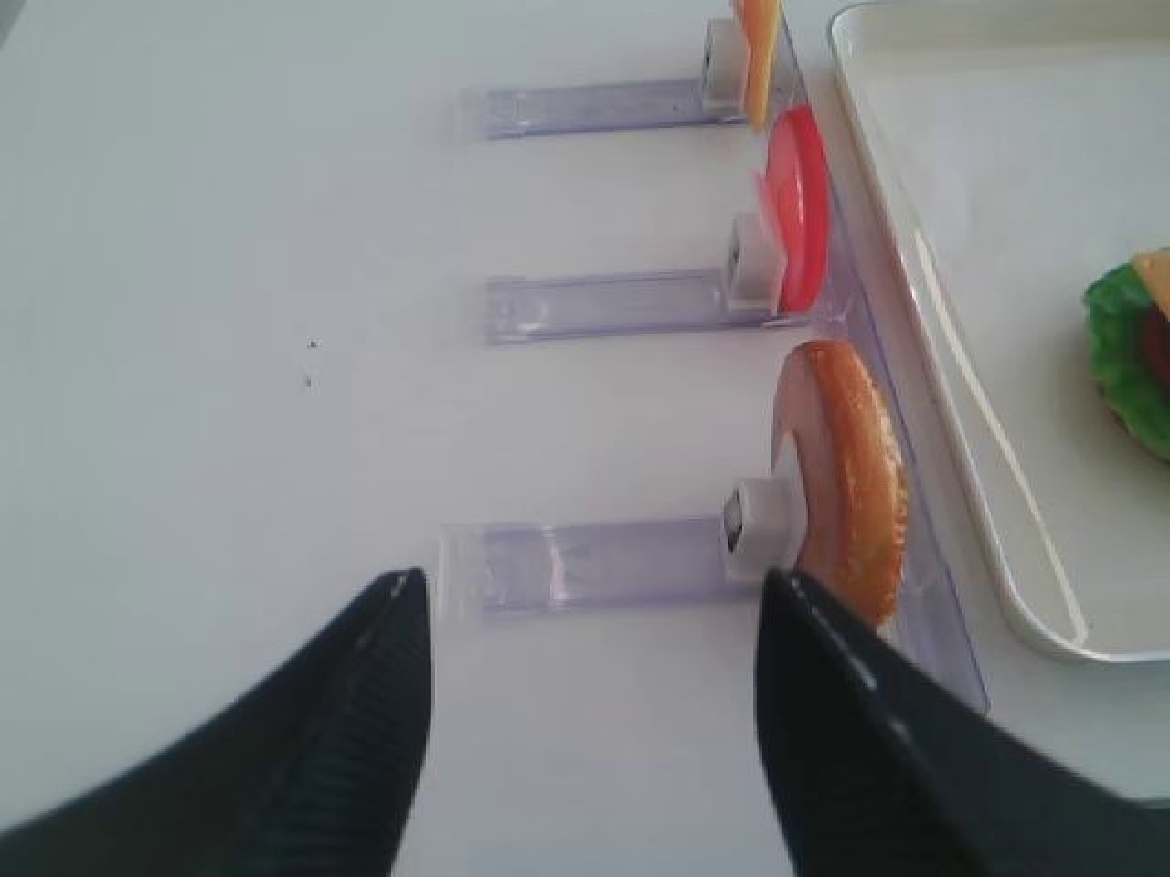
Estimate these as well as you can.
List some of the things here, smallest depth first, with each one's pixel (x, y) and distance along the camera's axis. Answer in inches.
brown toy bun: [838, 419], 10.2 in
red toy tomato slice: [794, 187], 13.8 in
orange toy cheese slice: [761, 41], 16.6 in
white tray: [1017, 154], 17.9 in

